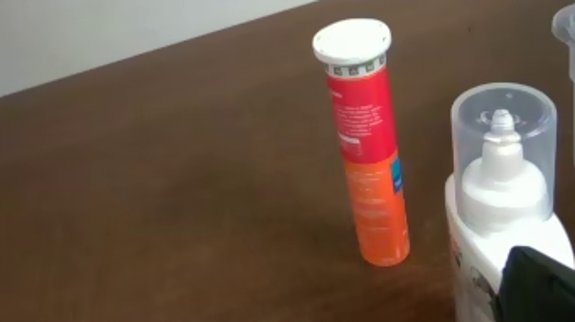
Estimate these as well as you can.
### The white cap located at [351, 41], relative to the gripper: left side or right side? Reply in plain English.
Right, no doubt.

### For this image, determine the depth of the white cap located at [351, 41]. Answer in centimetres. Reply in plain English.
Estimated at 24.0cm.

### In which direction and by how much should the end effector translate sideways to align with the white bottle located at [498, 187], in centimetres? Reply in plain English.
About 8.5cm right.

### How far ahead of the fingertips, along the approach axis, is the white bottle, in centimetres? Reply in plain English.
About 7.4cm, forward only.

